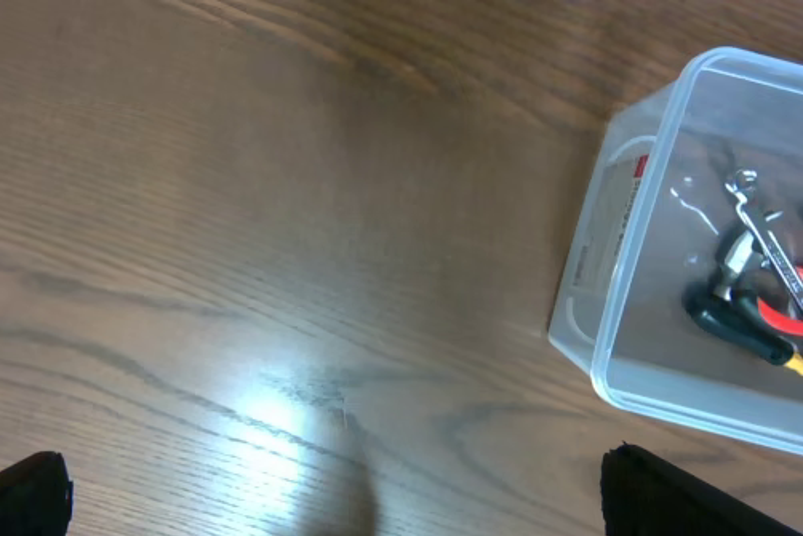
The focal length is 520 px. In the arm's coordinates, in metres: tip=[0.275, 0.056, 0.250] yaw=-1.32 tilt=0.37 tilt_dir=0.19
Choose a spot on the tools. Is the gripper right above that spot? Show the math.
Tools: pixel (791, 284)
Where the gripper would land: (341, 304)
Error right in the image ≈ 0.313 m
Error up in the image ≈ 0.019 m
Image right, in the arm's axes = (cos(yaw), sin(yaw)) = (cos(-1.32), sin(-1.32)) = (0.248, -0.969)
Image up, in the arm's axes = (-sin(yaw), cos(yaw)) = (0.969, 0.248)
Move = error right × image right + error up × image up = 0.313 × (0.248, -0.969) + 0.019 × (0.969, 0.248) = (0.096, -0.299) m
Goal = tip + move = (0.275, 0.056) + (0.096, -0.299) = (0.371, -0.243) m
Distance to move = √(0.096² + (-0.299)²) = 0.314 m
Lined up (within 0.02 m)? 0.314 ≥ 0.02, so no
